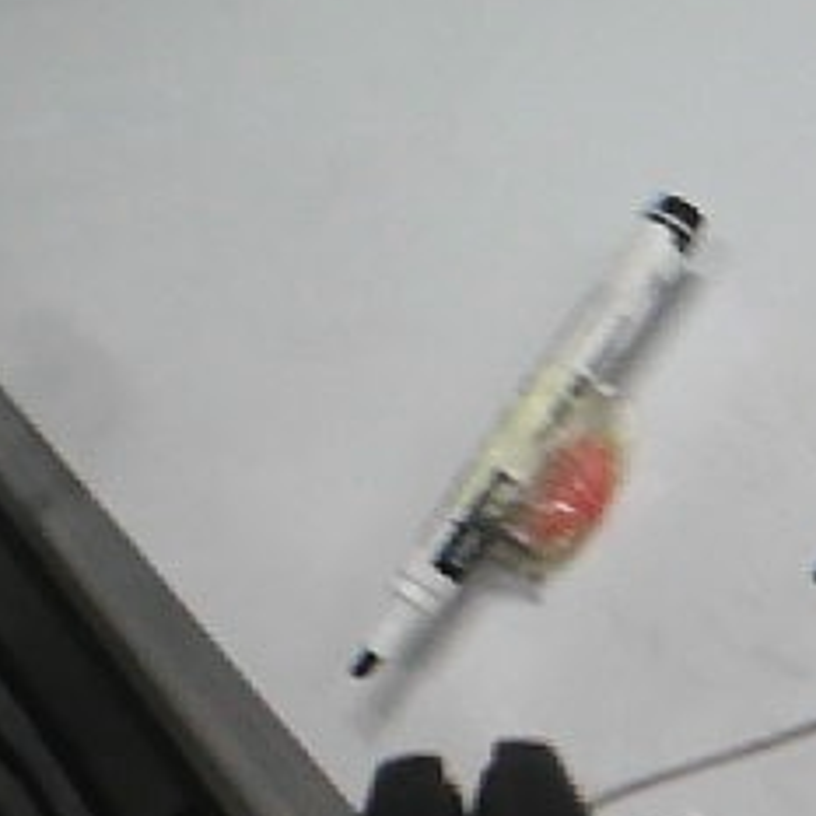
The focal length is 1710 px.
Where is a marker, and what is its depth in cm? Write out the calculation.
Pixel: (621, 306)
Edges: (363, 673), (693, 207)
Span in pixels = sqrt((693 - 363)^2 + (673 - 207)^2) = 571 px
Real span ≈ 13.7 cm
Distance = focal length * real span / span in pixels = 1710 * 13.7 / 571 = 41.0 cm
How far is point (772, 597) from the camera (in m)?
0.365
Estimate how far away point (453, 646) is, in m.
0.413
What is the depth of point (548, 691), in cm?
38.9
